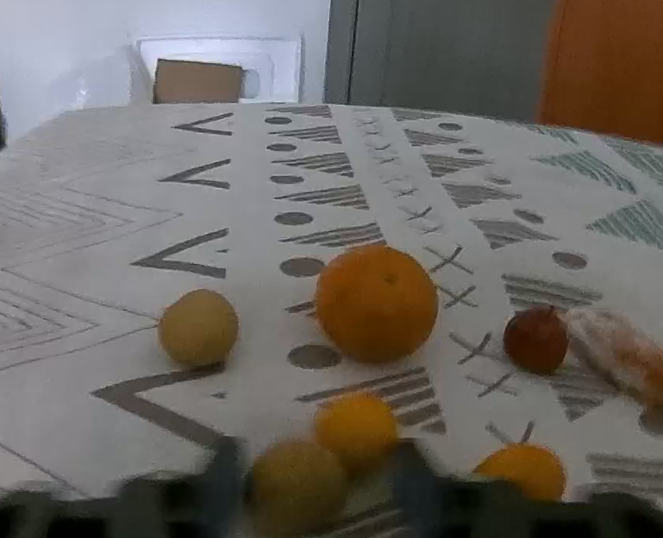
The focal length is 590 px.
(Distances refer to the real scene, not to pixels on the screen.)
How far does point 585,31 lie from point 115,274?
61.3 centimetres

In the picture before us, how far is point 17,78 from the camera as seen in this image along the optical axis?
1497mm

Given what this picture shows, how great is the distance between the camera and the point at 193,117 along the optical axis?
40.0 cm

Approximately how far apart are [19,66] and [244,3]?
691mm

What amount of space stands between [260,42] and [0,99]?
818 mm

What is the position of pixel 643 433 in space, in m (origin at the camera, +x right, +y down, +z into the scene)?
(0.114, 0.058, 0.183)

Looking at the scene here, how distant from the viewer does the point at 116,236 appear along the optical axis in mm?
262

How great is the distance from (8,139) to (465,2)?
1.418m

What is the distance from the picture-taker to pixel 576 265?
0.851 feet

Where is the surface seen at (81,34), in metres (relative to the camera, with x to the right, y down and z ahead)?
(-0.701, -0.680, 1.455)

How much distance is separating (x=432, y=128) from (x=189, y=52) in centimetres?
128.9

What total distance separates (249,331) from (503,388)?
0.310 feet

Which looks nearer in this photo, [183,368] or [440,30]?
[183,368]

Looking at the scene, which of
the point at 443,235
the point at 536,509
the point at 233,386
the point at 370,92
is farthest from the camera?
the point at 370,92

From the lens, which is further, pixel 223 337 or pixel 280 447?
pixel 223 337

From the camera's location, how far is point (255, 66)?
1.539 m

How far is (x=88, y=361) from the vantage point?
0.190m

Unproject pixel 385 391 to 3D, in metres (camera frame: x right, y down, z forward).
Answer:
(0.018, 0.041, 0.194)

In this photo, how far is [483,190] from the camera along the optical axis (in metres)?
0.323

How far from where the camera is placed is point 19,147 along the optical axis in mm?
356

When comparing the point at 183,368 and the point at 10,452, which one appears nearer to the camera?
the point at 10,452

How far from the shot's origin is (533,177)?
1.146 feet

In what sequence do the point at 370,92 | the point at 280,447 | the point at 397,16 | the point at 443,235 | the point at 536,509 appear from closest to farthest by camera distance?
1. the point at 536,509
2. the point at 280,447
3. the point at 443,235
4. the point at 397,16
5. the point at 370,92
